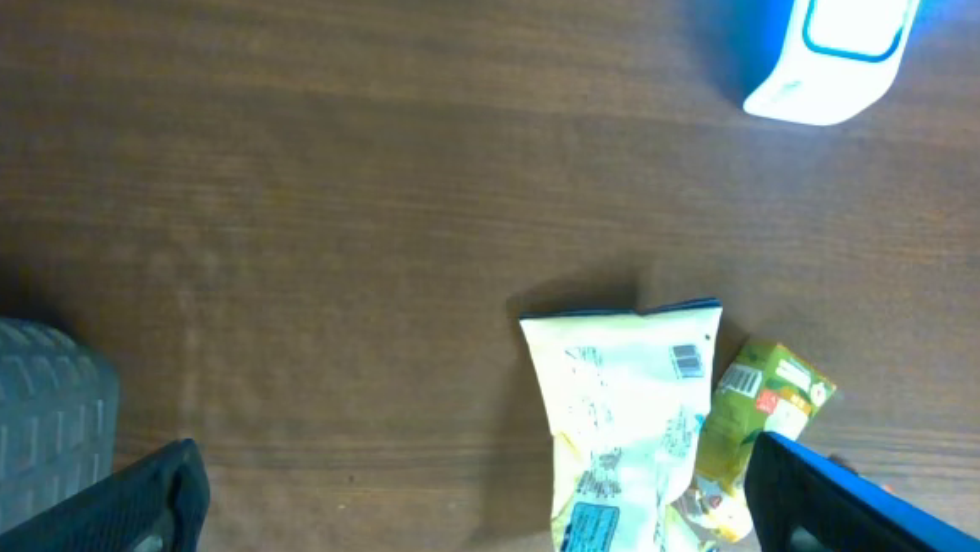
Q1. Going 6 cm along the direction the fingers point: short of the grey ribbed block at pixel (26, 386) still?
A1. Yes.

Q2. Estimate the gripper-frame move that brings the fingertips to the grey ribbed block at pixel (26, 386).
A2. Left by 225 mm, down by 97 mm, forward by 145 mm.

